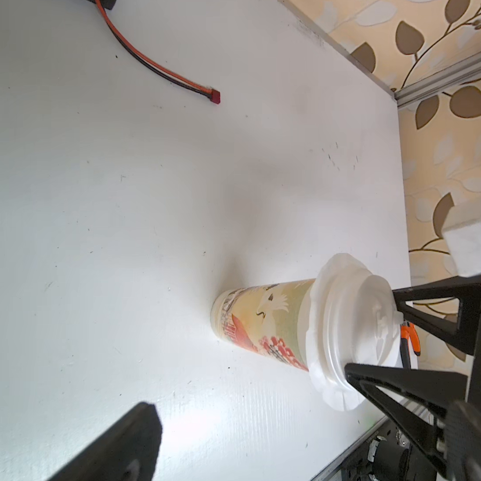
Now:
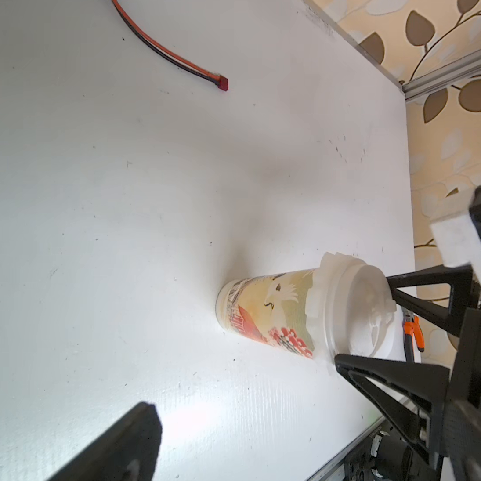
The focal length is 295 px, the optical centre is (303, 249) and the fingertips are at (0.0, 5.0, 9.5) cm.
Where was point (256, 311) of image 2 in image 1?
[248, 320]
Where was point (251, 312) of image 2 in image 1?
[243, 321]
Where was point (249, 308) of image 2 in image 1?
[242, 317]
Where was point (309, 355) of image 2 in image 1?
[297, 365]
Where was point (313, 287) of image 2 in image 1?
[308, 298]
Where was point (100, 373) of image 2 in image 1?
[95, 384]
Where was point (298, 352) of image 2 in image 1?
[286, 361]
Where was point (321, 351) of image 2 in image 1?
[315, 359]
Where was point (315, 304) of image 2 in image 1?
[312, 314]
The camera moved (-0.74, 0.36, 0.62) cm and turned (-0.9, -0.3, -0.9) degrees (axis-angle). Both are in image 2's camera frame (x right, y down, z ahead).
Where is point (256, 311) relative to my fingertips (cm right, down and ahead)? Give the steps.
Same point in image 1: (248, 320)
Lens distortion: small
Corrected for the turn = (248, 320) rotated by (0.9, 0.3, 0.9) degrees = (249, 314)
Disparity in x = 249 - 256 = -7 px, too small to triangulate
Depth: about 27.4 cm
Right of the camera: about -4.3 cm
Down from the camera: about 5.4 cm
Offset = (right, down, depth) - fingertips = (-4.3, 5.4, 27.4) - (0.0, 5.0, 9.5) = (-4.3, 0.4, 17.9) cm
Between the fingers? no
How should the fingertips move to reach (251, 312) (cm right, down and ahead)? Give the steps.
Same point in image 1: (243, 321)
Lens distortion: small
Corrected for the turn = (243, 321) rotated by (0.9, 0.3, 0.9) degrees = (244, 315)
Disparity in x = 244 - 251 = -7 px, too small to triangulate
Depth: about 27.9 cm
Right of the camera: about -5.0 cm
Down from the camera: about 5.6 cm
Offset = (right, down, depth) - fingertips = (-5.0, 5.6, 27.9) - (0.0, 5.0, 9.5) = (-5.0, 0.6, 18.4) cm
Between the fingers? no
